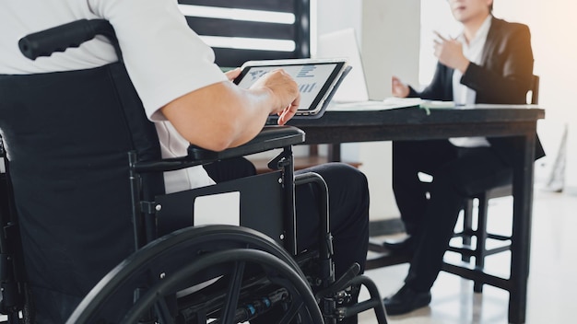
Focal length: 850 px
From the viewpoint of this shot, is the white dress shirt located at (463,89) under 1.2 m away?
No.

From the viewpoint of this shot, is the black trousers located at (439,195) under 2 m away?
No.

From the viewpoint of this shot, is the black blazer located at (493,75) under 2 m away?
No.

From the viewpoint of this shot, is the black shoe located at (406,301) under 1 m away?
No.

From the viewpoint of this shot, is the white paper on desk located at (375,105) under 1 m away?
No.

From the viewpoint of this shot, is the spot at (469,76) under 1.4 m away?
No.

